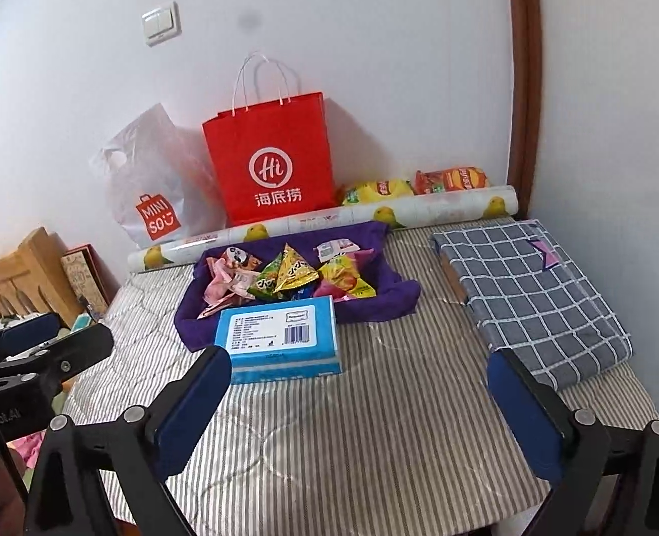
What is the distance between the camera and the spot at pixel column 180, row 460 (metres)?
0.071 metres
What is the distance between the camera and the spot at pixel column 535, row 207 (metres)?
0.661 metres
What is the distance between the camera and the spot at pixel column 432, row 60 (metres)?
0.536 metres
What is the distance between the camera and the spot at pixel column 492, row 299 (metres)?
0.383 metres
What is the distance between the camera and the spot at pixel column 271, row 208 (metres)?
0.624 metres
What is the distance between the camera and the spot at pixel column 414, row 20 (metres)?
0.479 metres
